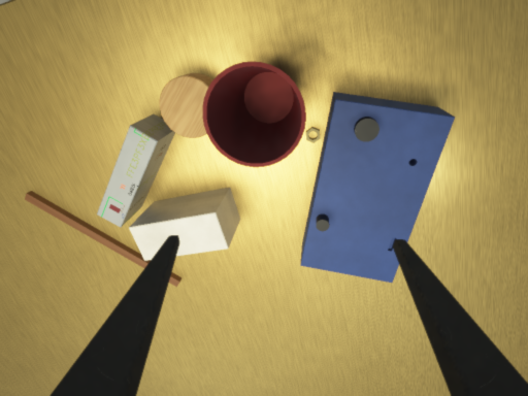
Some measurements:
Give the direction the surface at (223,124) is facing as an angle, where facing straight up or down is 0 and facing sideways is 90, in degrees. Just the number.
82

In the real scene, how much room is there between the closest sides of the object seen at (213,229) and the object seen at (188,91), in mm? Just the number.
63

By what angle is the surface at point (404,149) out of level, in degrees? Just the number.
0

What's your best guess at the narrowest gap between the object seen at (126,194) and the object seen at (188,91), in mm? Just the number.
7

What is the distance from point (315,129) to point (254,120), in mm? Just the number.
57

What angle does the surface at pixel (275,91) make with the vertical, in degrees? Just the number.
90

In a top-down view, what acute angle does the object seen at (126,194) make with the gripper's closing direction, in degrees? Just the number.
61

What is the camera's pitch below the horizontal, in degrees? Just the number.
63

